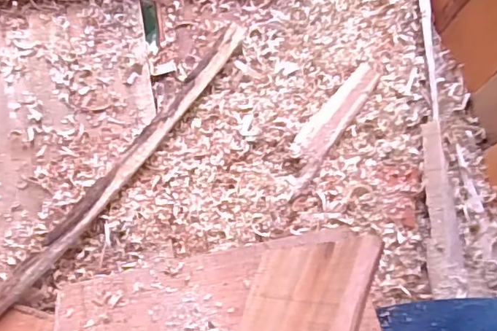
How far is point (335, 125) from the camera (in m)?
0.550
